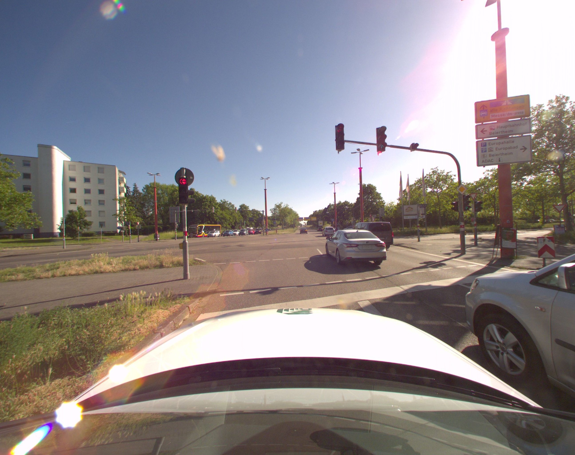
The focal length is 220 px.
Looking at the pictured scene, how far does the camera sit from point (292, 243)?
66.7ft

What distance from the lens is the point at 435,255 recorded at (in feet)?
36.3

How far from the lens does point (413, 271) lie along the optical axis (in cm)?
726

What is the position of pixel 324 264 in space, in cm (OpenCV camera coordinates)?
(140, 157, 909)

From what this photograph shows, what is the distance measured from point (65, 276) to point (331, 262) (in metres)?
10.3

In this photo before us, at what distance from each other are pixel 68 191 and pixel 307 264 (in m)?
70.6

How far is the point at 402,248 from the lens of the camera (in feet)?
49.2

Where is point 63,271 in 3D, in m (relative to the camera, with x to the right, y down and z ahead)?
(-8.76, 1.70, 8.27)

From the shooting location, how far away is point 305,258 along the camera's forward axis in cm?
1088

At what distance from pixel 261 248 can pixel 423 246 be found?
1161 cm

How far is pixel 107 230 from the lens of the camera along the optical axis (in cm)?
5596

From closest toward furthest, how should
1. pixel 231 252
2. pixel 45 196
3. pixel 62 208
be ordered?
1. pixel 231 252
2. pixel 45 196
3. pixel 62 208

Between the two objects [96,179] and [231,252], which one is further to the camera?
[96,179]

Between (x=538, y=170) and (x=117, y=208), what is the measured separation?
81.9 m

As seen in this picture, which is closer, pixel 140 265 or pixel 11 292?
pixel 11 292

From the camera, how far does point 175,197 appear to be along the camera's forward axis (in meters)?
77.6

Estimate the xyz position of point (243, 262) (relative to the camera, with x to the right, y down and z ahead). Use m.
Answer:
(-2.26, 1.66, 10.01)

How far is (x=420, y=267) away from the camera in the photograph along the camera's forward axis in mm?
8035

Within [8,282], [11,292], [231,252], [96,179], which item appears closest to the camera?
[11,292]

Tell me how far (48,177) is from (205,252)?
5994 centimetres

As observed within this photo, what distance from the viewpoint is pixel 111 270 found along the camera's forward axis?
8614 mm

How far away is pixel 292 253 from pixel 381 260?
5.98m

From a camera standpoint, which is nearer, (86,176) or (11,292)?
(11,292)
